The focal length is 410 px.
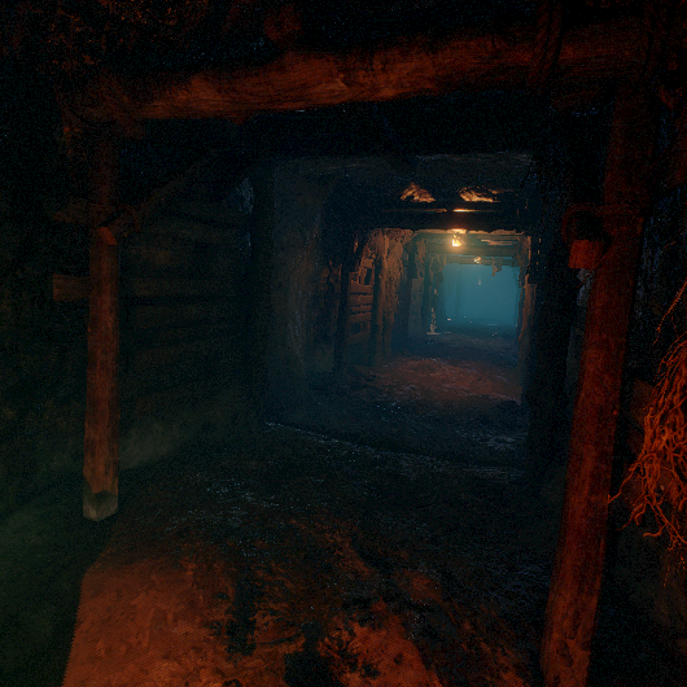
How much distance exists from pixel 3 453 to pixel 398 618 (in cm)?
380

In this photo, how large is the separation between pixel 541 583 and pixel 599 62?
3823 millimetres

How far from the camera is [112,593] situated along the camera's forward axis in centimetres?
328

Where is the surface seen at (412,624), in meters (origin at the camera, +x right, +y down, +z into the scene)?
(0.50, 1.97, 3.05)

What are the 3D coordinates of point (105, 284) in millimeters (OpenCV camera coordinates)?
(-2224, -567, 3942)

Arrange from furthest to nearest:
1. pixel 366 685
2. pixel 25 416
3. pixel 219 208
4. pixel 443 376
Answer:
pixel 443 376 > pixel 219 208 > pixel 25 416 > pixel 366 685

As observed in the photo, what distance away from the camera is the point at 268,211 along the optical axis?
611cm

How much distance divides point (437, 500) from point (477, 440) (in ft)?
7.21

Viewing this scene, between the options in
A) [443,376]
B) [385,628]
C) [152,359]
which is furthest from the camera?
[443,376]

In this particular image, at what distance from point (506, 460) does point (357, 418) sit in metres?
2.64

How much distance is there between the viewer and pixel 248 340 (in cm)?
638

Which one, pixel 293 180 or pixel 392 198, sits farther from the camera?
pixel 392 198

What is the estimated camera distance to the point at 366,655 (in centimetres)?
287

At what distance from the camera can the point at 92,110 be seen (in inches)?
130

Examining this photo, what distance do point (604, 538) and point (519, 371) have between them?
8923 mm

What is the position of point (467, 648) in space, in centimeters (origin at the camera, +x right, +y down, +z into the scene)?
(83, 202, 288)

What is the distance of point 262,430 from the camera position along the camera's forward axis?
21.7 ft

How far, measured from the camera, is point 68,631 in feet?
9.99

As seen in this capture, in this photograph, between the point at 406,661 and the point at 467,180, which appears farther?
the point at 467,180

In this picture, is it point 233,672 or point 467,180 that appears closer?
point 233,672

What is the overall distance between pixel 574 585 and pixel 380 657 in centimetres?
133

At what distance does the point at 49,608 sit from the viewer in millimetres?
3084

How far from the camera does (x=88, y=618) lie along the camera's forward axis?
10.2ft
